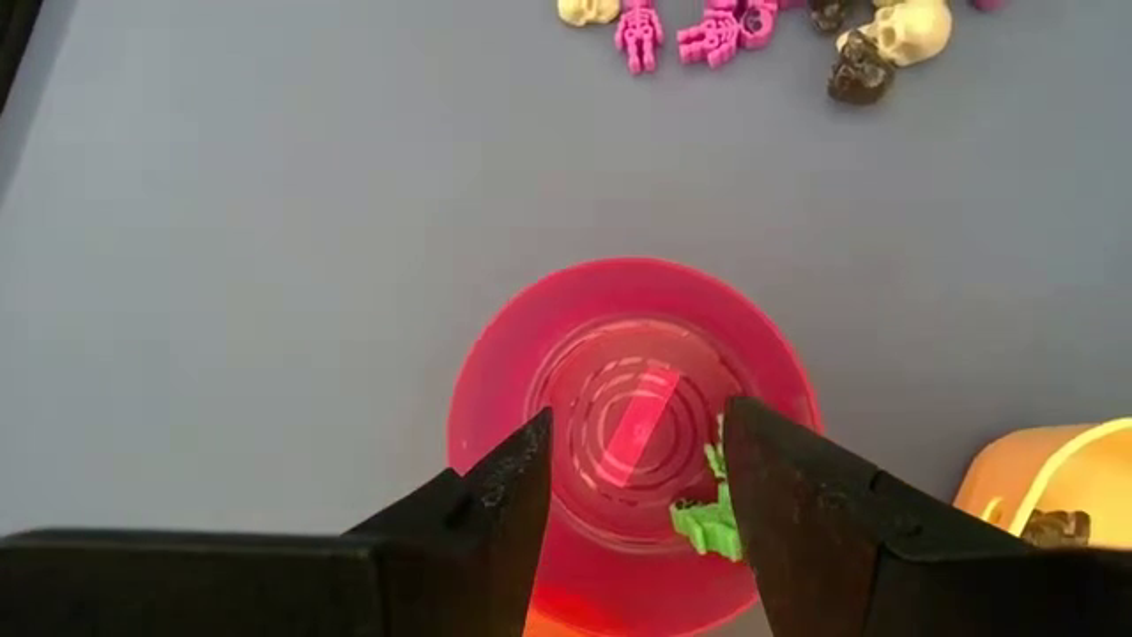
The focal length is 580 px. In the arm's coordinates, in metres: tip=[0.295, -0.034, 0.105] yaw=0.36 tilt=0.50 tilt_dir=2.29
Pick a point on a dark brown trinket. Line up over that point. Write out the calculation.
Dark brown trinket: at (1060, 529)
Where the gripper would land: (654, 410)
Gap right in the picture ≈ 0.125 m
Gap up in the picture ≈ -0.036 m
Picture right, in the arm's axes = (cos(yaw), sin(yaw)) = (cos(0.36), sin(0.36)) = (0.936, 0.352)
Picture up, in the arm's axes = (-sin(yaw), cos(yaw)) = (-0.352, 0.936)
Move = gap right × picture right + gap up × picture up = 0.125 × (0.936, 0.352) + (-0.036) × (-0.352, 0.936) = (0.130, 0.010) m
Goal = tip + move = (0.295, -0.034) + (0.130, 0.010) = (0.425, -0.024) m
Distance to move = √(0.130² + 0.010²) = 0.130 m
Already lined up (within 0.02 m)? 0.130 ≥ 0.02, so no
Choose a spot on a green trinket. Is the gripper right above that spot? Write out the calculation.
Green trinket: at (708, 519)
Where the gripper would land: (654, 410)
Gap right in the picture ≈ 0.019 m
Gap up in the picture ≈ -0.036 m
Picture right, in the arm's axes = (cos(yaw), sin(yaw)) = (cos(0.36), sin(0.36)) = (0.936, 0.352)
Picture up, in the arm's axes = (-sin(yaw), cos(yaw)) = (-0.352, 0.936)
Move = gap right × picture right + gap up × picture up = 0.019 × (0.936, 0.352) + (-0.036) × (-0.352, 0.936) = (0.030, -0.027) m
Goal = tip + move = (0.295, -0.034) + (0.030, -0.027) = (0.325, -0.061) m
Distance to move = √(0.030² + (-0.027)²) = 0.040 m
Lined up (within 0.02 m)? 0.040 ≥ 0.02, so no
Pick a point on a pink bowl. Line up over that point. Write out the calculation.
Pink bowl: at (487, 361)
Where the gripper would land: (654, 410)
Gap right in the picture ≈ -0.054 m
Gap up in the picture ≈ 0.017 m
Picture right, in the arm's axes = (cos(yaw), sin(yaw)) = (cos(0.36), sin(0.36)) = (0.936, 0.352)
Picture up, in the arm's axes = (-sin(yaw), cos(yaw)) = (-0.352, 0.936)
Move = gap right × picture right + gap up × picture up = -0.054 × (0.936, 0.352) + 0.017 × (-0.352, 0.936) = (-0.057, -0.003) m
Goal = tip + move = (0.295, -0.034) + (-0.057, -0.003) = (0.238, -0.037) m
Distance to move = √((-0.057)² + (-0.003)²) = 0.057 m
Already lined up (within 0.02 m)? 0.057 ≥ 0.02, so no
